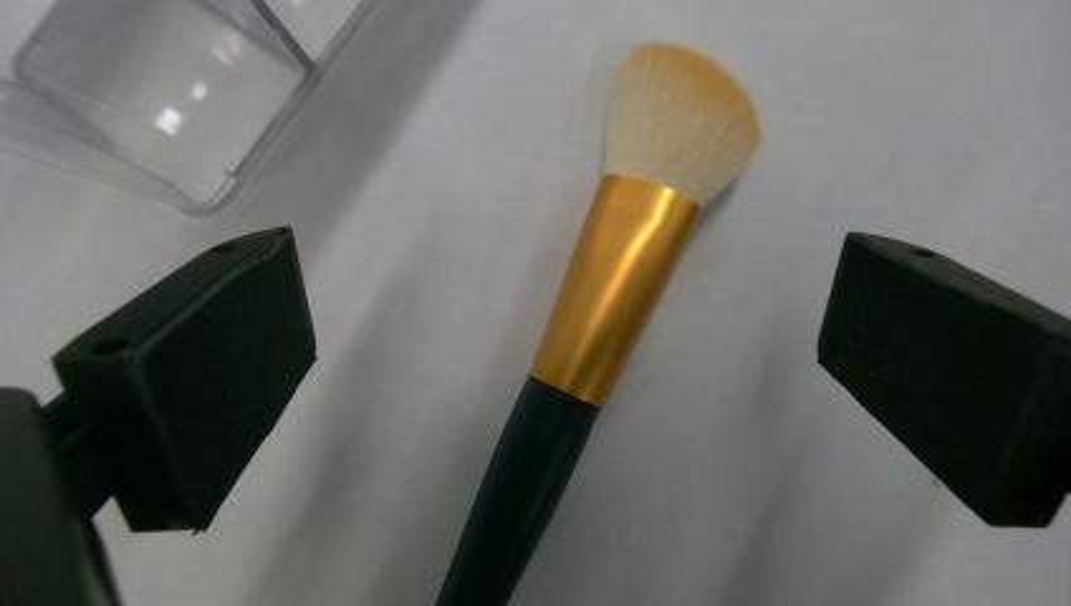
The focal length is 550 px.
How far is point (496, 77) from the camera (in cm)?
13.1
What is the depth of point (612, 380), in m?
0.115
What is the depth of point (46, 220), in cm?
12.6
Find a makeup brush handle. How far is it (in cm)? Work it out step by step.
Location: (551, 417)
Endpoints: (481, 489), (546, 519)
Size in the image = √((546 - 481)² + (519 - 489)²) = 72 px
True size ≈ 1.5 cm
Distance = focal length · true size / size in the image = 550 · 1.5 / 72 = 11.5 cm
